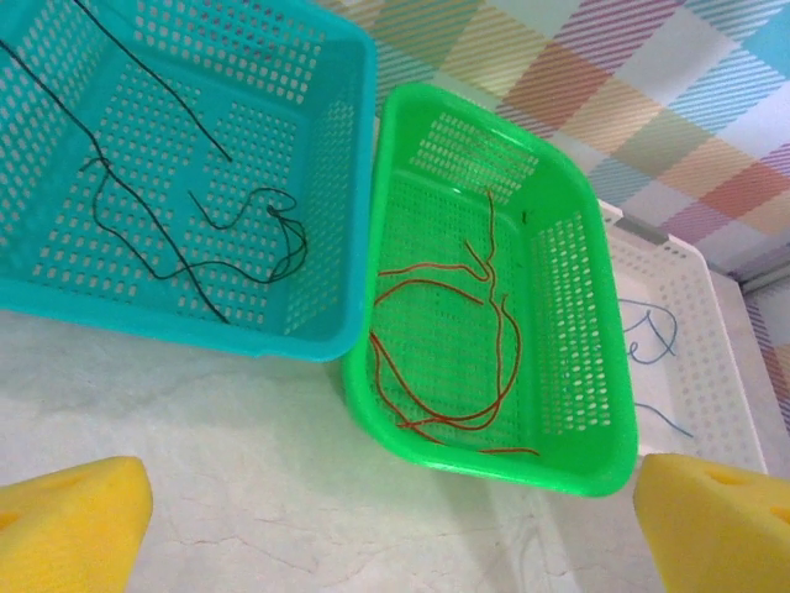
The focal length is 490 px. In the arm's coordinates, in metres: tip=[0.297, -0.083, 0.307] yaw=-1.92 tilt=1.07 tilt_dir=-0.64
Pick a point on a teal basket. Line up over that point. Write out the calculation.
Teal basket: pixel (185, 324)
Going straight down, the gripper lands at: (186, 557)
Error right in the image ≈ -0.036 m
Error up in the image ≈ 0.110 m
Image right, in the arm's axes = (cos(yaw), sin(yaw)) = (cos(-1.92), sin(-1.92)) = (-0.342, -0.940)
Image up, in the arm's axes = (-sin(yaw), cos(yaw)) = (0.940, -0.342)
Move = error right * image right + error up * image up = -0.036 * (-0.342, -0.940) + 0.110 * (0.940, -0.342) = (0.116, -0.004) m
Goal = tip + move = (0.297, -0.083) + (0.116, -0.004) = (0.413, -0.087) m
Distance to move = sqrt(0.116^2 + (-0.004)^2) = 0.116 m
Already lined up (within 0.02 m)? 0.116 >= 0.02, so no
